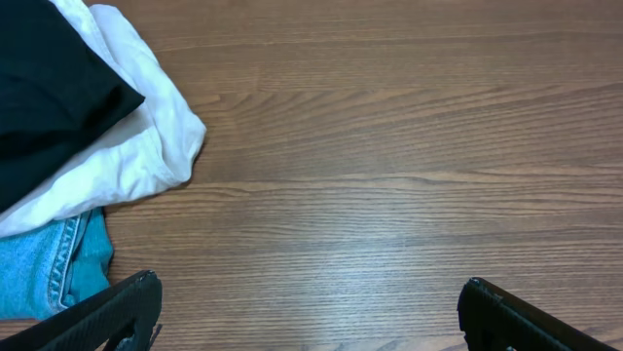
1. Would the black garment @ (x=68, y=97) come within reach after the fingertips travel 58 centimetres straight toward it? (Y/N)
Y
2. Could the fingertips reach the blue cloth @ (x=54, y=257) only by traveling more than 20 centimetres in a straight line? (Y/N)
Y
